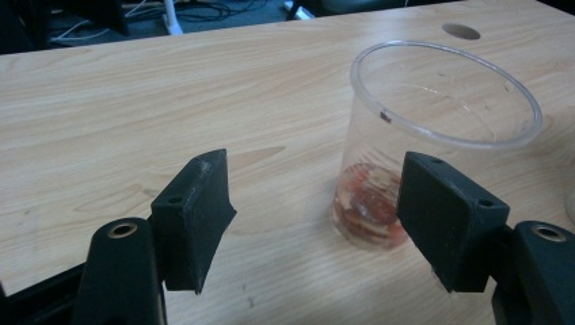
Along the camera's viewing axis, pixel (x=381, y=291) is 152 millimeters out.
Checking pixel (x=467, y=191) against pixel (x=362, y=107), the one with less depth is pixel (x=467, y=191).
Straight-line distance, pixel (x=191, y=263) to pixel (x=309, y=225): 108 millimeters.
Relative to the camera, pixel (x=309, y=225) sits at a depth of 175 millimeters.
The z-distance from the camera to pixel (x=191, y=263) is 74 millimeters.
The segment joining pixel (x=537, y=262) and pixel (x=467, y=191) has a length of 22 millimeters.
